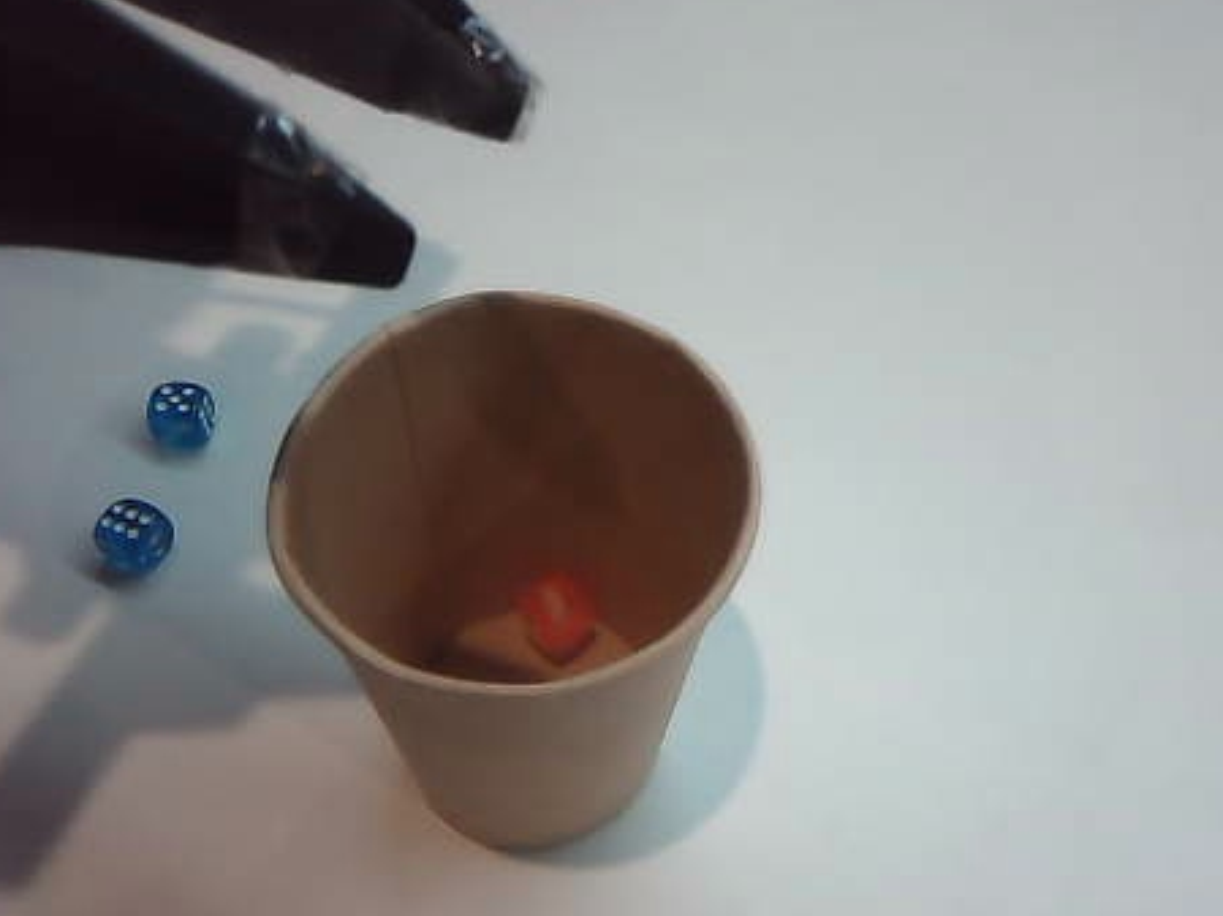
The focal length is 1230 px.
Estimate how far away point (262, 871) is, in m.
0.245
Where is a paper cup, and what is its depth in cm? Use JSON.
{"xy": [504, 441], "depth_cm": 23.7}
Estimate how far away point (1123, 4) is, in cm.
46.8
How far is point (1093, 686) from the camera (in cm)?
29.3
